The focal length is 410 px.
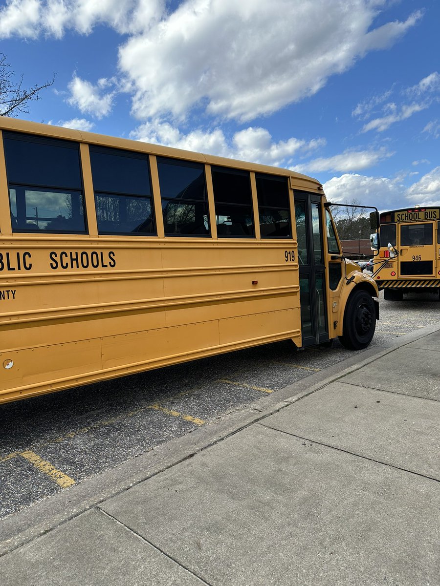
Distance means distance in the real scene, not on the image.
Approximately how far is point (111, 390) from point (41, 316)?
170 centimetres

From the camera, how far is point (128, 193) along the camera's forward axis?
3834 millimetres

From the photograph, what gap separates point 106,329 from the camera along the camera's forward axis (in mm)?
3693

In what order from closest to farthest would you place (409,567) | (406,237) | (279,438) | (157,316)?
(409,567) → (279,438) → (157,316) → (406,237)

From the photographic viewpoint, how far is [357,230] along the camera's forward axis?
48344 mm

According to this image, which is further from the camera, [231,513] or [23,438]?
[23,438]

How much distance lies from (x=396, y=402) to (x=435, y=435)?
2.45 ft

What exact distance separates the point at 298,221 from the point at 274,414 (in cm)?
278

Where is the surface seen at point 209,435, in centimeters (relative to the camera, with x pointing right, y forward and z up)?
(-8, 335, -117)

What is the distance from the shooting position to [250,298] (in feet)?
15.9

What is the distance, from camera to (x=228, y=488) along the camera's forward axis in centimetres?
259

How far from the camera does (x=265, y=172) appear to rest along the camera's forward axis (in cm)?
499

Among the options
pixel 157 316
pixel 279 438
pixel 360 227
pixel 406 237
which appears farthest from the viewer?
pixel 360 227

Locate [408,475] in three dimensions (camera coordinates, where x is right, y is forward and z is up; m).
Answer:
(1.22, 2.64, -1.18)

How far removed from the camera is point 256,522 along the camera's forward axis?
88.4 inches

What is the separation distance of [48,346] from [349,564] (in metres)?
2.62

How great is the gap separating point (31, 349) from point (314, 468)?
2.33m

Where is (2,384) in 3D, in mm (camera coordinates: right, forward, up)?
(-1673, 3162, -706)

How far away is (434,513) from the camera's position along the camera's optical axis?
2.26 m

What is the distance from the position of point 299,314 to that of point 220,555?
3689 mm

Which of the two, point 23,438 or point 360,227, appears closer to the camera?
point 23,438

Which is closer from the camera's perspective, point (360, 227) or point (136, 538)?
point (136, 538)

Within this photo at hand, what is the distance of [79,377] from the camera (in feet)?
11.6
